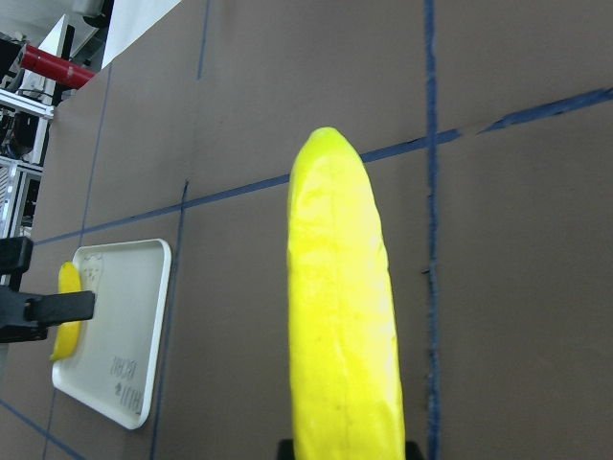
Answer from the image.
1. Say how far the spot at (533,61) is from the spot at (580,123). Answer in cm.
They're about 6.3 centimeters apart.
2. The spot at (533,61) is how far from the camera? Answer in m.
It's roughly 0.329 meters from the lens.
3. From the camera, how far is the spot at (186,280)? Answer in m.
I'd estimate 0.607 meters.
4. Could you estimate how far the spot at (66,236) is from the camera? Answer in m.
0.994 meters from the camera.
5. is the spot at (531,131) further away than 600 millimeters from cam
No
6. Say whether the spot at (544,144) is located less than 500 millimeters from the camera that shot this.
Yes
